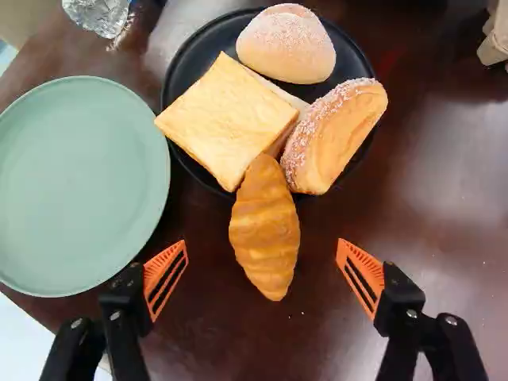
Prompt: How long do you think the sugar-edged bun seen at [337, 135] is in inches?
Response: 5.2 in or so.

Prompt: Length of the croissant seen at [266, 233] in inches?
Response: About 5.5 in, I think.

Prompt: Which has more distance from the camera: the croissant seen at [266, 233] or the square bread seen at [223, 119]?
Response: My answer is the square bread.

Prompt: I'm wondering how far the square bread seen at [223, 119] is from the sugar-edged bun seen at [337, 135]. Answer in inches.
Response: Roughly 4.5 in in a straight line.

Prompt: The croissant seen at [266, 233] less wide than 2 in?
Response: no

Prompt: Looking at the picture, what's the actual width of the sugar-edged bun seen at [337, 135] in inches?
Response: Best guess: 2.4 in.

